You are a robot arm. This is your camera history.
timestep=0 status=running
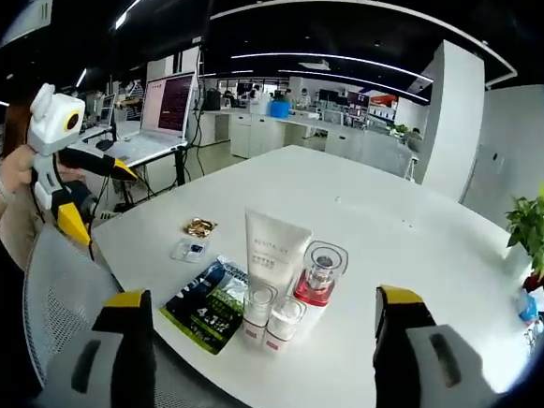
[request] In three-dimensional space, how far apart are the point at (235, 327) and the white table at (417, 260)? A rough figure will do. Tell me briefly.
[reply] 0.44 meters
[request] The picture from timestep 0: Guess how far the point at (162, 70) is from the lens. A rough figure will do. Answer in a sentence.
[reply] The camera is 2.49 meters from the point at (162, 70).
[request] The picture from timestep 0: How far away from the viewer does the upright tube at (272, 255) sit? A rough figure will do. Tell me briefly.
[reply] 0.17 meters or so.
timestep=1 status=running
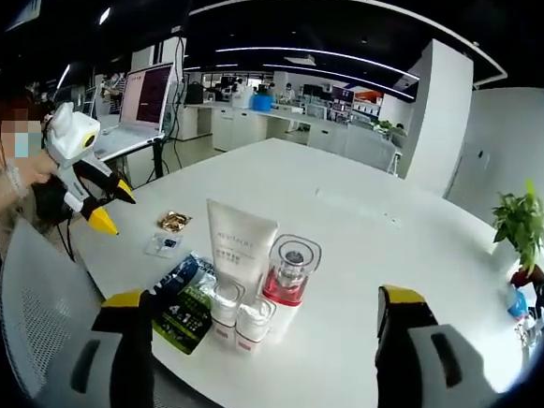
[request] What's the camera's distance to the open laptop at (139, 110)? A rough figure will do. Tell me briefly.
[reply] Somewhere near 0.52 meters.
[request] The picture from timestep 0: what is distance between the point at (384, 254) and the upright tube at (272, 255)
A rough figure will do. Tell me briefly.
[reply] ~0.35 meters
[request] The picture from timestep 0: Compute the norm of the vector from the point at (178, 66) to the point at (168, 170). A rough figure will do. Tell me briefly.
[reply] 1.66 meters
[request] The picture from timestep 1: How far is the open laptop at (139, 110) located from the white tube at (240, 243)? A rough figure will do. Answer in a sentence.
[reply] It's about 0.67 meters.
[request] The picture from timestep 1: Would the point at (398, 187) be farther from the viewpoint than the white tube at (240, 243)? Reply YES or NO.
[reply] YES
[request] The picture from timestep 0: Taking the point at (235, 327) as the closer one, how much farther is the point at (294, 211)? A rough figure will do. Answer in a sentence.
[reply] It's 0.29 meters deeper.
